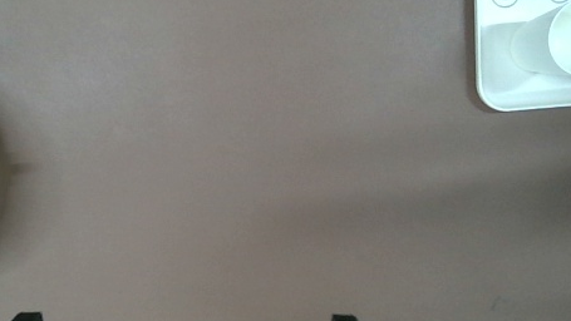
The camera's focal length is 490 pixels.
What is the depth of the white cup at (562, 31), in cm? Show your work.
Actual size ≈ 6.5 cm
Endpoints: (562, 6), (562, 74)
Apparent size = 74 - 6 = 68 px
Depth = focal length × actual size / apparent size = 490 × 6.5 / 68 = 46.8 cm
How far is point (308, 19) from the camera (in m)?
0.552
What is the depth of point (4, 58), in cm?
56.1
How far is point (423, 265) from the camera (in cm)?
58.1
